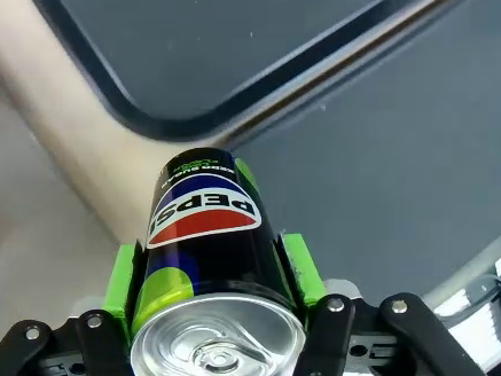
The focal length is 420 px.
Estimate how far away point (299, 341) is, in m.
0.101
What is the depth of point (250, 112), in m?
0.287
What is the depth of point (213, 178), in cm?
16.3
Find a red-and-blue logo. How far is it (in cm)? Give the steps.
Pixel: (203, 204)
Endpoints: (152, 215), (249, 196)
Apparent span = √((249 - 152)² + (215 - 196)²) = 99 px
Actual span ≈ 3.7 cm
Depth = focal length · actual span / apparent span = 420 · 3.7 / 99 = 15.7 cm
